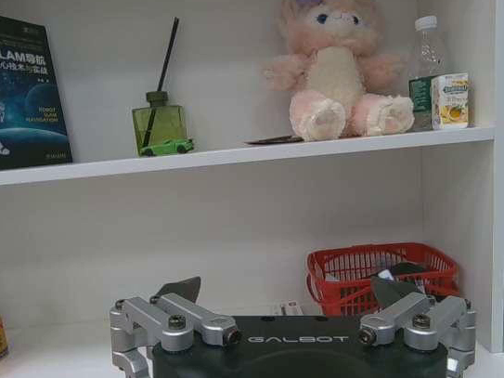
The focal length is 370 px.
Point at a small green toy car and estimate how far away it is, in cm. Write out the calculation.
Location: (174, 146)
Edges: (141, 149), (193, 145)
Span in the image = sqrt((193 - 141)**2 + (149 - 145)**2) = 52 px
Actual span ~ 7.9 cm
Depth = focal length * actual span / span in the image = 370 * 7.9 / 52 = 56.2 cm
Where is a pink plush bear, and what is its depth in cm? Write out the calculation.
Location: (331, 32)
Edges: (266, 68), (396, 56)
Span in the image = sqrt((396 - 266)**2 + (68 - 56)**2) = 131 px
Actual span ~ 22.1 cm
Depth = focal length * actual span / span in the image = 370 * 22.1 / 131 = 62.4 cm
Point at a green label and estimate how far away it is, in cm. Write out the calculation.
Location: (420, 87)
Edges: (422, 78), (422, 111)
Span in the image = 111 - 78 = 33 px
Actual span ~ 5.2 cm
Depth = focal length * actual span / span in the image = 370 * 5.2 / 33 = 58.3 cm
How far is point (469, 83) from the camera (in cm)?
54.8
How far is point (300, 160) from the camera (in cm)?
73.5
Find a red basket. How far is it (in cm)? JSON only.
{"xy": [345, 294], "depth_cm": 60.1}
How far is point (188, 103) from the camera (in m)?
0.714
